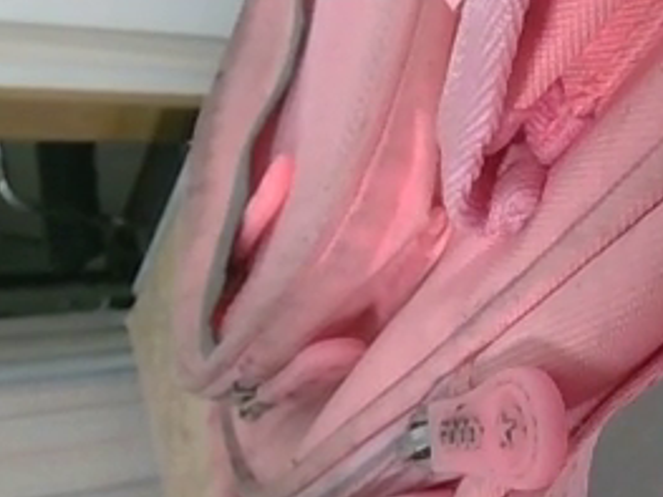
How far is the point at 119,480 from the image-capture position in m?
0.84

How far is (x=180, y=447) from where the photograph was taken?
761mm

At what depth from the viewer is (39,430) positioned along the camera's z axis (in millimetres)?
843

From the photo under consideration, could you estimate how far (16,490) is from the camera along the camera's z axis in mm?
815

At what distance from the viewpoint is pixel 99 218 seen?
316.4cm

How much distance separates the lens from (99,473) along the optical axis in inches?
33.14

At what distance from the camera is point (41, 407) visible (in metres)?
0.85
